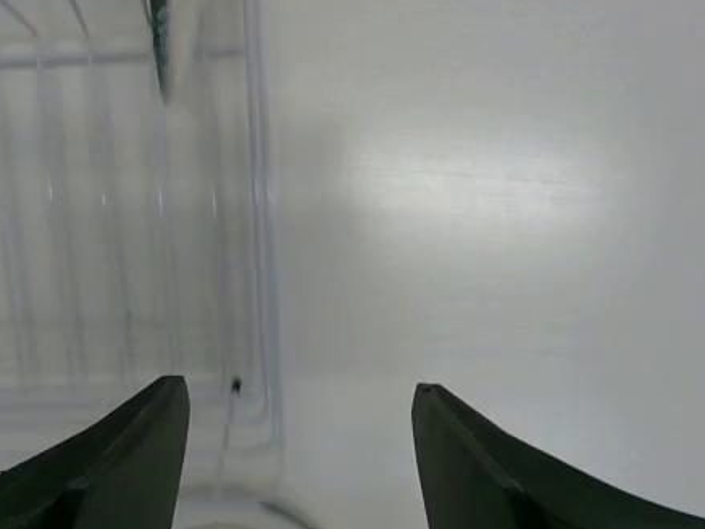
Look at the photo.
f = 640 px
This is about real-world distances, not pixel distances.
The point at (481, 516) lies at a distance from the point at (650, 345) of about 33.5 centimetres.
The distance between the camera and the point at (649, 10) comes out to 36.5 centimetres.
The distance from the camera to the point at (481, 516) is 9.3 centimetres.
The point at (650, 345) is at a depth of 38.8 centimetres.
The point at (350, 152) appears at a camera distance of 36.6 centimetres.
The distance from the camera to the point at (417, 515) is 39.5 centimetres.
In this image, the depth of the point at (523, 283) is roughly 38.0 centimetres.
